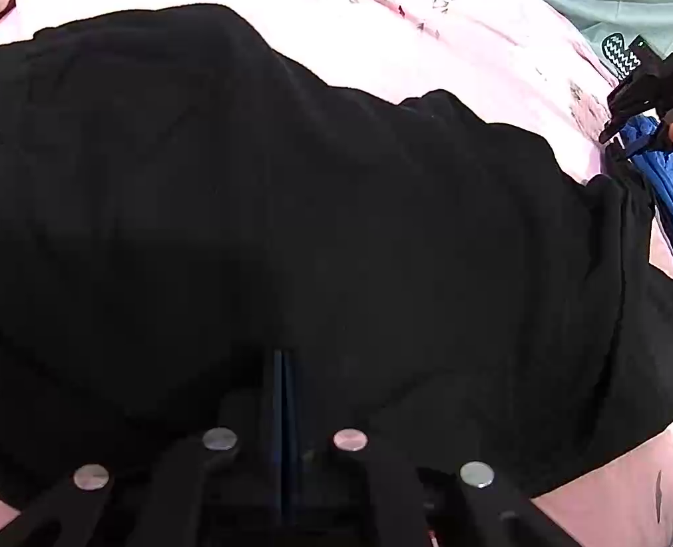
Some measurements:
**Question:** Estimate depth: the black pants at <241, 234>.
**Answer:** ~0.142 m

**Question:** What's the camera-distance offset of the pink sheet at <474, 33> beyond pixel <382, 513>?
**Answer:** ~0.347 m

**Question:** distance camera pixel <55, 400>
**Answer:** ~0.094 m

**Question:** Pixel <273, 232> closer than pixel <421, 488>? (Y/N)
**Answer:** N

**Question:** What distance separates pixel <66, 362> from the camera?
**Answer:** ~0.098 m

